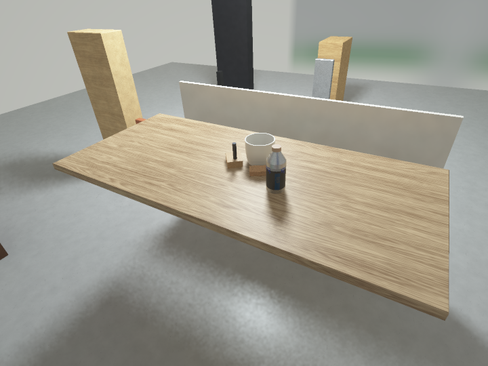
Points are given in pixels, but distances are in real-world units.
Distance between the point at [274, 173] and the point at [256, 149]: 0.179m
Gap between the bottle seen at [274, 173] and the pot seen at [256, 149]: 0.109m
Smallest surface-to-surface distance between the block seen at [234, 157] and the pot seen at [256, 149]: 0.019m
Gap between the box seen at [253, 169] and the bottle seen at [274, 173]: 0.049m
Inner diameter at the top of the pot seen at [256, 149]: 0.109m
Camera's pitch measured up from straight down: 56 degrees
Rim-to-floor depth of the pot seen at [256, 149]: 0.088m
